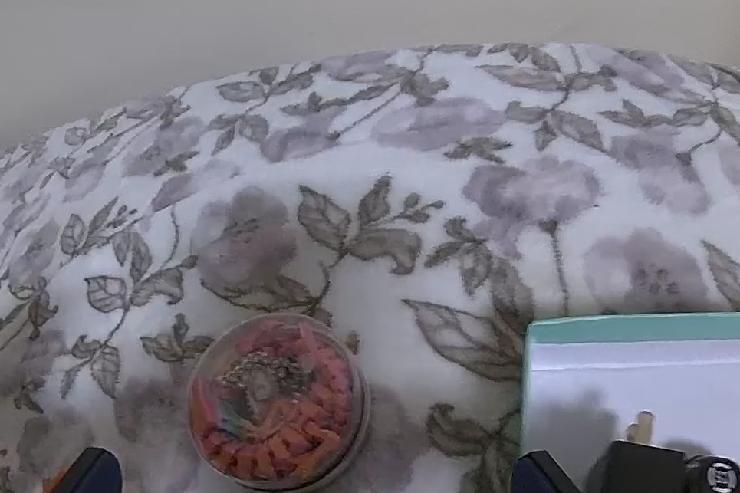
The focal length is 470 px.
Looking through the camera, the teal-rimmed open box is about thirteen centimetres away.
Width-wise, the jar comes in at seven centimetres.
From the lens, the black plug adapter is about ten centimetres away.
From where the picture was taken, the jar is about seventeen centimetres away.
